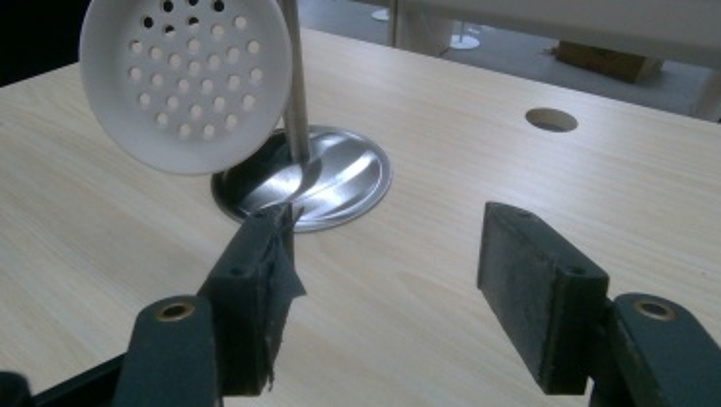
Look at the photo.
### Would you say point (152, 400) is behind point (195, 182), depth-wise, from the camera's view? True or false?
false

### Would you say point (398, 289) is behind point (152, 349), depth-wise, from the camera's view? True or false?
true

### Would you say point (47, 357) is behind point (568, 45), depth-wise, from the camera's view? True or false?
false

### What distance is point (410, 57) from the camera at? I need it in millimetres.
about 545mm

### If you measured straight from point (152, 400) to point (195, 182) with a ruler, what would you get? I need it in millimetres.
about 323mm

